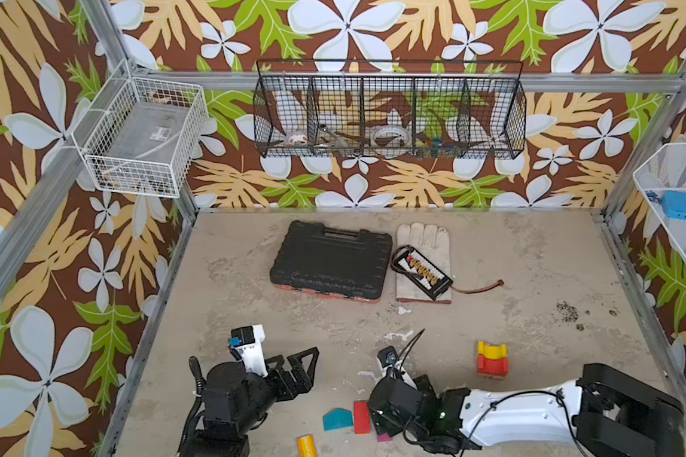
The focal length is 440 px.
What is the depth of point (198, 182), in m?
1.193
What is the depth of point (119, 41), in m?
0.878
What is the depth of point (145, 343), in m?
1.027
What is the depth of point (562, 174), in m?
1.169
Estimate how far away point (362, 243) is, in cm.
109.0
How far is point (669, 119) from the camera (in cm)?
101.7
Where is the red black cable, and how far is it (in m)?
(502, 282), 1.074 m
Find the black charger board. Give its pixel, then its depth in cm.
(423, 273), 105.6 cm
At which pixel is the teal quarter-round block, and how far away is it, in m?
(332, 420), 0.864 m
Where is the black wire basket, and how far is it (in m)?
(312, 107), 0.978 m
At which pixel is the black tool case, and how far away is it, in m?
(348, 266), 1.059 m
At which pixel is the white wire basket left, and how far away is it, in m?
(143, 137), 0.873 m
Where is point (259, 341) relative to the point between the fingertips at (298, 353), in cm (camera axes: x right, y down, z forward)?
-5.3, -3.8, -8.3
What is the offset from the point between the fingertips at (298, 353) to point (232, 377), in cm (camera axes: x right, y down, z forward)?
-6.4, -0.6, -18.6
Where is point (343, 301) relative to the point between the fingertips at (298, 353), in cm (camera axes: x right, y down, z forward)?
6.9, -7.8, 18.8
